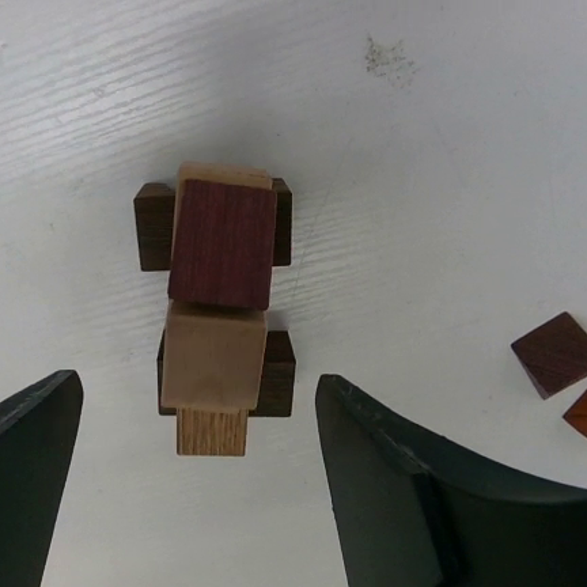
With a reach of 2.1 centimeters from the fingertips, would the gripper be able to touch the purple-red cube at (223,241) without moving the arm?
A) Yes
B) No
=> B) No
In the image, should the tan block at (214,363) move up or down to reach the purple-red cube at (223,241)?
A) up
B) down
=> A) up
